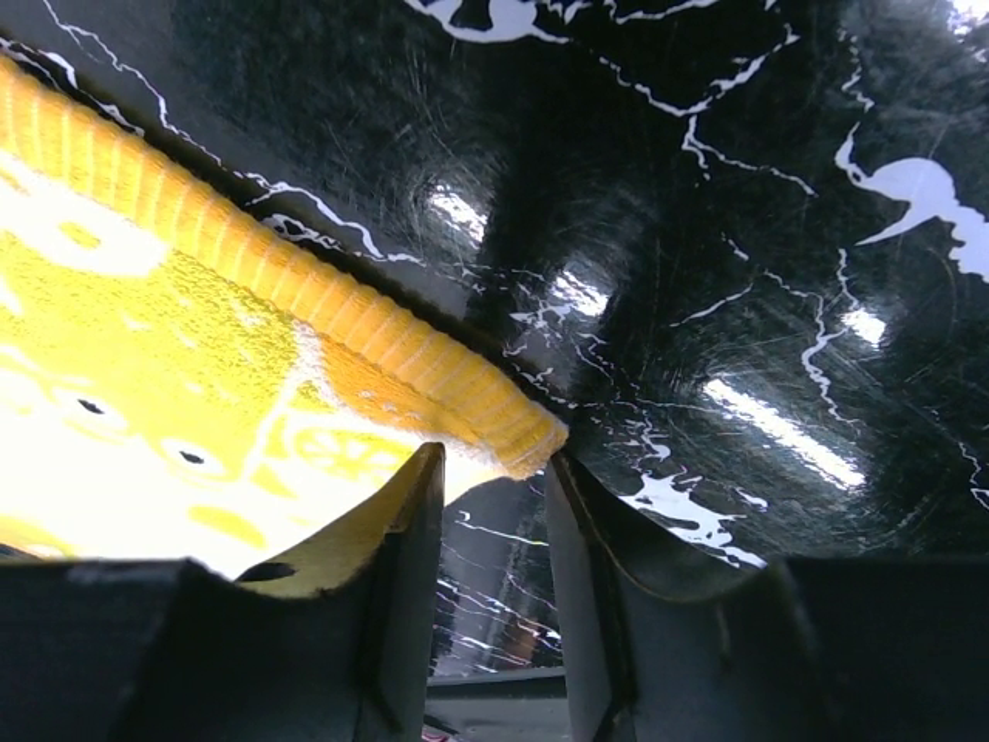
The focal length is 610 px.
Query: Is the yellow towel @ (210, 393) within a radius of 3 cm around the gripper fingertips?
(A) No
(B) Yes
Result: (A) No
